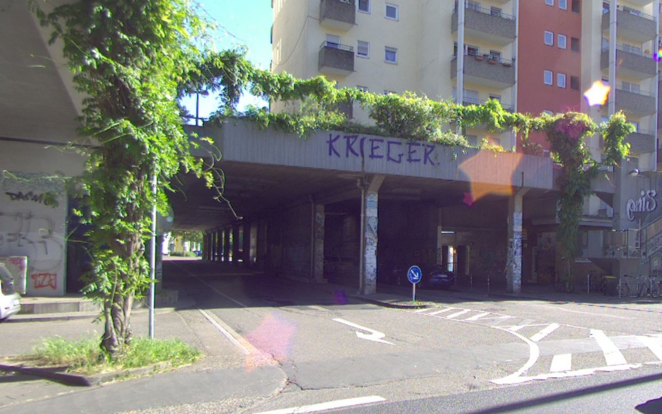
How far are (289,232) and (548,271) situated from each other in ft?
53.6

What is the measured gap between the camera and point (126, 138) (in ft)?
25.1

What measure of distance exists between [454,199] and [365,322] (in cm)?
1856

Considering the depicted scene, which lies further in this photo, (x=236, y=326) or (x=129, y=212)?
(x=236, y=326)

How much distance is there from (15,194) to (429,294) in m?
14.6

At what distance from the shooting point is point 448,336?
31.8 feet

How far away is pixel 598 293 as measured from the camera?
22.6m

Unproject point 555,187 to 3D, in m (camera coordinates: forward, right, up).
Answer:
(26.39, 11.86, 1.02)

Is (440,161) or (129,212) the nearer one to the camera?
(129,212)

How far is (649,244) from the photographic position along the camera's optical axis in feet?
76.7

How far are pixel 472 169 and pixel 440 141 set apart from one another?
1.94 m

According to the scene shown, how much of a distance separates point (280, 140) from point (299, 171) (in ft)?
10.2

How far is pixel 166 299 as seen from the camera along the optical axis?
18.2 m

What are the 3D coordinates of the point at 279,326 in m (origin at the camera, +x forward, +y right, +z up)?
(11.82, -1.14, -2.58)

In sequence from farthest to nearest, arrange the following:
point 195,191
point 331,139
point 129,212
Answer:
1. point 195,191
2. point 331,139
3. point 129,212

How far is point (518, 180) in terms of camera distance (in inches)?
921

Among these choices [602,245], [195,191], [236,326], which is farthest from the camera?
[195,191]

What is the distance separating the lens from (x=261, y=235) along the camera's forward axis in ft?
146

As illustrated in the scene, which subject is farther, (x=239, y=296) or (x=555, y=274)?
(x=555, y=274)

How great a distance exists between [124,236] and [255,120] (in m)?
12.2

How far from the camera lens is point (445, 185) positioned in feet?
86.8

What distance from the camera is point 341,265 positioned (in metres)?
40.9

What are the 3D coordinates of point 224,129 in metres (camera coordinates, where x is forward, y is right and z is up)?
(19.36, -3.69, 2.58)
